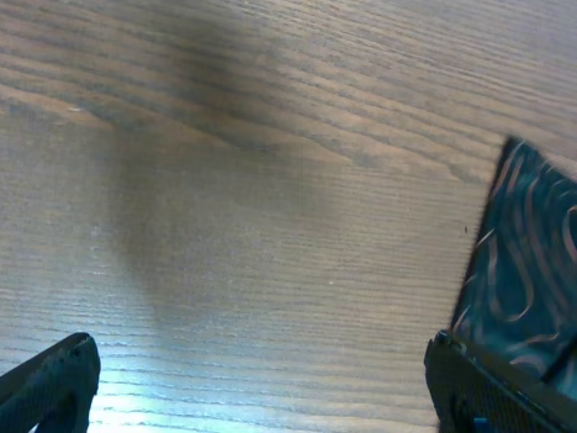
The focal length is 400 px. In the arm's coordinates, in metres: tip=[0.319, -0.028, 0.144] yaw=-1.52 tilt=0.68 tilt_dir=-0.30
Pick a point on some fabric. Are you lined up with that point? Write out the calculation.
Fabric: at (555, 310)
Spot straight below the gripper: (193, 308)
Error right in the image ≈ 0.276 m
Error up in the image ≈ -0.004 m
Image right, in the arm's axes = (cos(yaw), sin(yaw)) = (cos(-1.52), sin(-1.52)) = (0.051, -0.999)
Image up, in the arm's axes = (-sin(yaw), cos(yaw)) = (0.999, 0.051)
Move = error right × image right + error up × image up = 0.276 × (0.051, -0.999) + (-0.004) × (0.999, 0.051) = (0.010, -0.276) m
Goal = tip + move = (0.319, -0.028) + (0.010, -0.276) = (0.329, -0.304) m
Distance to move = √(0.010² + (-0.276)²) = 0.276 m
Lined up (within 0.02 m)? 0.276 ≥ 0.02, so no
